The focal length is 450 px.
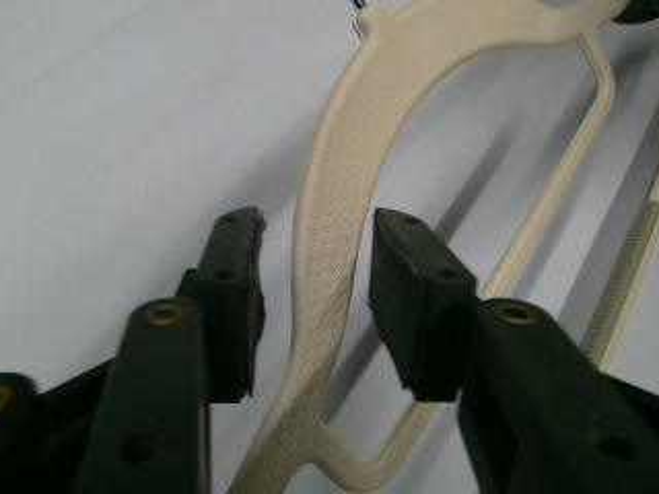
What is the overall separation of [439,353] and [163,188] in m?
0.118

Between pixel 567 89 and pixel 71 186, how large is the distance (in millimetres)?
224

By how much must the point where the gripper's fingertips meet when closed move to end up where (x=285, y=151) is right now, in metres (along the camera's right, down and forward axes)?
(-0.012, -0.033, 0.068)

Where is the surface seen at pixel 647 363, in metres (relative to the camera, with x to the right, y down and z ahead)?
(0.113, 0.042, 0.170)

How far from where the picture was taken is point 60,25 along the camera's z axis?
0.586 ft

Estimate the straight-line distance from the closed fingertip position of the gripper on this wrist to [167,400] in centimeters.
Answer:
6.0

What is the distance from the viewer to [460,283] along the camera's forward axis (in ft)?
0.253

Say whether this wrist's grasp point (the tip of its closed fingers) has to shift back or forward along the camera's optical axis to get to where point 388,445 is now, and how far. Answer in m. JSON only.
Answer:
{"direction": "forward", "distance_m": 0.028}

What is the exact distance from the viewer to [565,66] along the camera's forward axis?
23.1 cm

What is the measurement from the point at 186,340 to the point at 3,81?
0.536 feet

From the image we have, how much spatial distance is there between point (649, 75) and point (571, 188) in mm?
97

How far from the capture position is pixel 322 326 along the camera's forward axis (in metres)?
0.088

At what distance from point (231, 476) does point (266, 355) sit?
36 millimetres

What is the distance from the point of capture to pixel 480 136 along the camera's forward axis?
0.654 feet

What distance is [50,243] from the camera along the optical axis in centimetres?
14.1

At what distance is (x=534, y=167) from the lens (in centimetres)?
19.8

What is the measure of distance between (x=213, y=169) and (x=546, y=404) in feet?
0.451

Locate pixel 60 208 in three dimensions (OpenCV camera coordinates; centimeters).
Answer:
(-9.3, -1.3, 14.6)

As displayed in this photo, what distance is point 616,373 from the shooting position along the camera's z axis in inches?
6.48

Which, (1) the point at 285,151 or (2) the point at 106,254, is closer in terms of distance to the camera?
(2) the point at 106,254

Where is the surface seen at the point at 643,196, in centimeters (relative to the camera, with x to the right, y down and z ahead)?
(13.4, -2.2, 20.4)

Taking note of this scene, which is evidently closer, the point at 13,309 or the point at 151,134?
the point at 13,309

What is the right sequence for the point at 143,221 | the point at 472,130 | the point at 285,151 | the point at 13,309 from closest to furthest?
the point at 13,309 → the point at 143,221 → the point at 285,151 → the point at 472,130

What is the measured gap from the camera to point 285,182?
169 millimetres

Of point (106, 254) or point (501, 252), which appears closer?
point (106, 254)

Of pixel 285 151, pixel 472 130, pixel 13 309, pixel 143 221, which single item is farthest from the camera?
pixel 472 130

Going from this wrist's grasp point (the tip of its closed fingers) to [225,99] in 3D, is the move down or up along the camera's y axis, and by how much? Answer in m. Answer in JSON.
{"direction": "up", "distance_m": 0.056}
